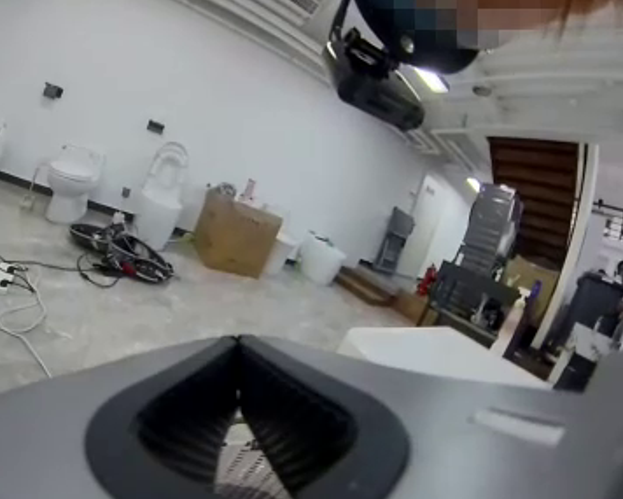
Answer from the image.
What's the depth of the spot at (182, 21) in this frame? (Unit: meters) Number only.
1.87
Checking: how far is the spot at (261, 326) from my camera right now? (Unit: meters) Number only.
1.67
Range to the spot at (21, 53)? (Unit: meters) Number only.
1.05
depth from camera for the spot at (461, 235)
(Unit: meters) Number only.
6.52
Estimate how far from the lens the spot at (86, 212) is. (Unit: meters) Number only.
1.90
